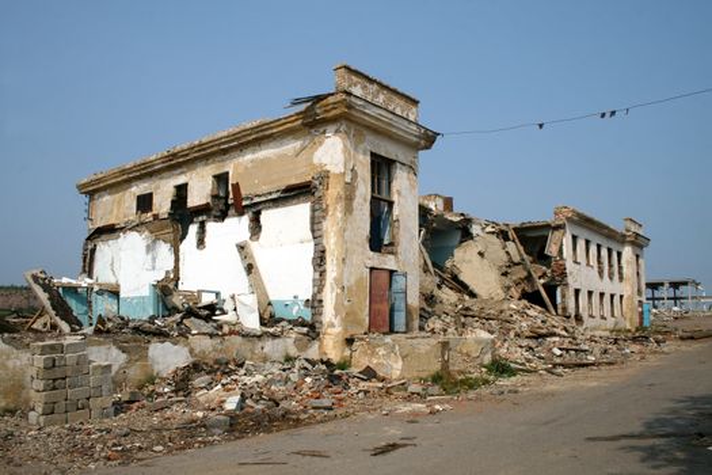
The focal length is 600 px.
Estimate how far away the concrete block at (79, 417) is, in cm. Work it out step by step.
Edge pixels: (66, 418), (90, 414)
Physical size ≈ 36.1 cm
Apparent size = √((90 − 66)² + (418 − 414)²) = 24 px
Depth = focal length × physical size ÷ apparent size = 600 × 36.1 ÷ 24 = 902.5 cm
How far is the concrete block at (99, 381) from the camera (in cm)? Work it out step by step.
Edge pixels: (89, 381), (112, 380)
Physical size ≈ 35.1 cm
Apparent size = √((112 − 89)² + (381 − 380)²) = 23 px
Depth = focal length × physical size ÷ apparent size = 600 × 35.1 ÷ 23 = 915.7 cm
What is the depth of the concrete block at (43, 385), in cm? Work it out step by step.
Edge pixels: (31, 384), (54, 384)
Physical size ≈ 34.3 cm
Apparent size = 54 − 31 = 23 px
Depth = focal length × physical size ÷ apparent size = 600 × 34.3 ÷ 23 = 894.8 cm
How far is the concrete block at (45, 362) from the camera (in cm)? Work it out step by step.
Edge pixels: (32, 362), (54, 362)
Physical size ≈ 32.9 cm
Apparent size = 54 − 32 = 22 px
Depth = focal length × physical size ÷ apparent size = 600 × 32.9 ÷ 22 = 897.3 cm
